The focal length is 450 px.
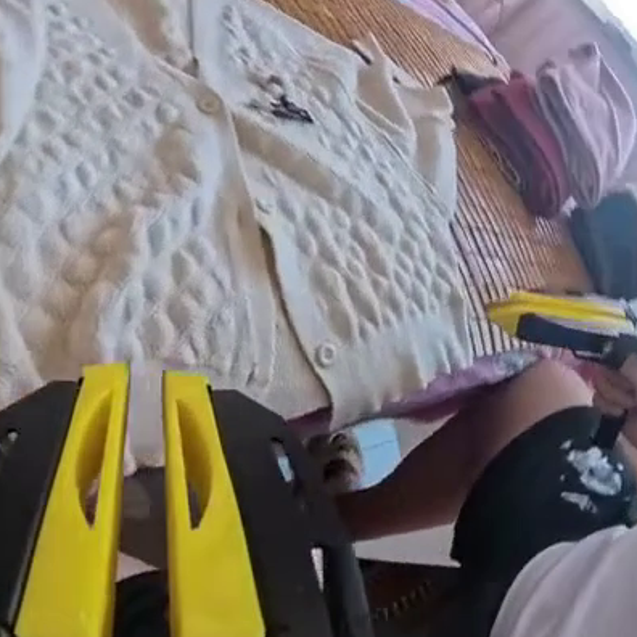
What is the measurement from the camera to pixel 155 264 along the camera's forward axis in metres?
0.253

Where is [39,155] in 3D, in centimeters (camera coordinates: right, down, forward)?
(-15.9, -10.5, 22.9)

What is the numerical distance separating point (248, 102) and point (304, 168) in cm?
7.8

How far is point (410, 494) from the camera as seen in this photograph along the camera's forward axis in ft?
2.032

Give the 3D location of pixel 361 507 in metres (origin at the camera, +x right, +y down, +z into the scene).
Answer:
(0.080, 0.291, 0.695)

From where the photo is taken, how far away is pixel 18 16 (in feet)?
0.811

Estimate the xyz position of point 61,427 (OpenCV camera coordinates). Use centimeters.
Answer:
(-5.3, 2.3, 8.3)

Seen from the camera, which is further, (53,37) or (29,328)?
(53,37)

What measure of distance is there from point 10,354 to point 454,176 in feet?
1.668

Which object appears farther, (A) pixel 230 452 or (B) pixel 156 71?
(B) pixel 156 71

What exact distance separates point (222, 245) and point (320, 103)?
24.4 centimetres

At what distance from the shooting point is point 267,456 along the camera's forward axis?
9.2cm

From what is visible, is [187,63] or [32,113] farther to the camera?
[187,63]

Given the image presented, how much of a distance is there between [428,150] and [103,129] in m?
0.383

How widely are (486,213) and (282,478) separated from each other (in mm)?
578

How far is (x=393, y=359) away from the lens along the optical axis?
0.355 metres

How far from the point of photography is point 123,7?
0.355 meters

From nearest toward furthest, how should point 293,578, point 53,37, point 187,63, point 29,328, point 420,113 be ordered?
point 293,578 → point 29,328 → point 53,37 → point 187,63 → point 420,113

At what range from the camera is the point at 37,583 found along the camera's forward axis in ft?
0.172

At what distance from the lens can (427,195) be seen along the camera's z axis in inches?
18.96

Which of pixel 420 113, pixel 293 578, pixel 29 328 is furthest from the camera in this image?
pixel 420 113

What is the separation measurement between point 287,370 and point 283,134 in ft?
0.679

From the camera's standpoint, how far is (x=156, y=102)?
1.019 feet
